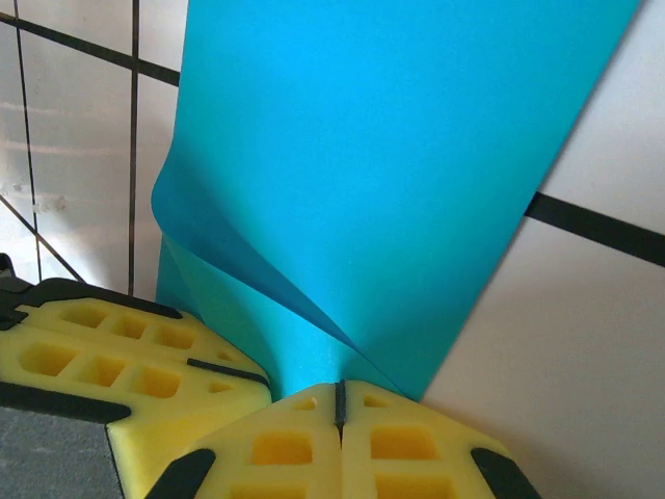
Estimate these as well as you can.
distance from camera to the spot at pixel (431, 125) - 7.0 cm
distance from camera to the paper at (395, 186) - 7.7 cm
distance from camera to the spot at pixel (175, 299) - 13.5 cm
distance from camera to the spot at pixel (504, 186) - 6.5 cm
distance from camera to the spot at pixel (208, 320) - 12.3 cm
distance from camera to the spot at pixel (410, 286) - 7.9 cm
Euclidean the paper at (395, 186)–the spot at pixel (208, 320) - 7.5 cm
distance from the spot at pixel (331, 236) to the spot at pixel (504, 186) - 3.7 cm
